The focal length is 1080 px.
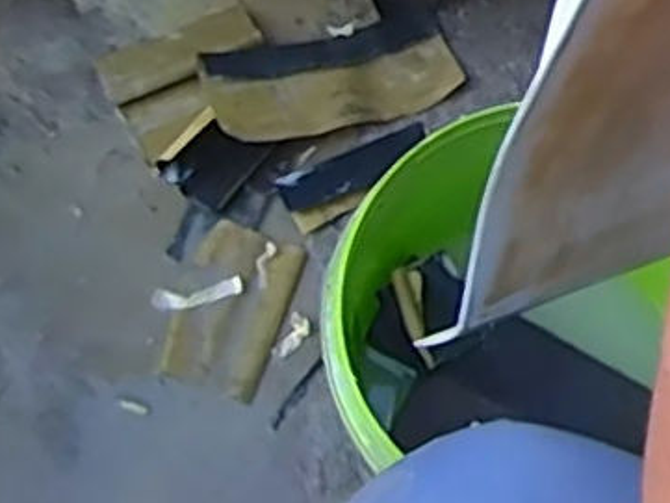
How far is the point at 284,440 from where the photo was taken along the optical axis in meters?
0.848

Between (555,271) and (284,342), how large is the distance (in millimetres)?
439

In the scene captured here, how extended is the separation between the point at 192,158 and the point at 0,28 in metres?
0.218

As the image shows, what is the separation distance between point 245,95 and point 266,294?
0.175m

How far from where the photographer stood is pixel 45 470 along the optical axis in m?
0.813

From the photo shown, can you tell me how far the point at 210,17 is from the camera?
3.225 feet

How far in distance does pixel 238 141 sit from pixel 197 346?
0.589 ft

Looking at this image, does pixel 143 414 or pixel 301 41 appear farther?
pixel 301 41

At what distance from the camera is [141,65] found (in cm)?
96.2

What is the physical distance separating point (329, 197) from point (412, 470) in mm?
548

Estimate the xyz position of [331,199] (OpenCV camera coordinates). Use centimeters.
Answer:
(-0.3, -4.4, 92.2)

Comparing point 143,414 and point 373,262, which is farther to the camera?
point 143,414

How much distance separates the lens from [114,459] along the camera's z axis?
830 millimetres

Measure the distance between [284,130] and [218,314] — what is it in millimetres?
171

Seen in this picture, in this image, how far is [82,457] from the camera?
2.718ft

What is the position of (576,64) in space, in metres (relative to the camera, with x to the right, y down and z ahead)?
(0.073, -0.056, 0.324)

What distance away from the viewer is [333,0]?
39.54 inches

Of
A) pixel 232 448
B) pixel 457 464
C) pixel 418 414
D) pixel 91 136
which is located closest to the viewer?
pixel 457 464

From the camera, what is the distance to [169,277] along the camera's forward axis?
0.896 meters

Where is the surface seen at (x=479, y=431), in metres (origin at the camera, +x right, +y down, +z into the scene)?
(0.054, 0.067, 0.404)

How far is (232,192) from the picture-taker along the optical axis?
924mm

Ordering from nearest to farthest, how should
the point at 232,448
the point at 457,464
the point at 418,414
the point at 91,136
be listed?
the point at 457,464, the point at 418,414, the point at 232,448, the point at 91,136

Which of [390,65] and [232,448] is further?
[390,65]
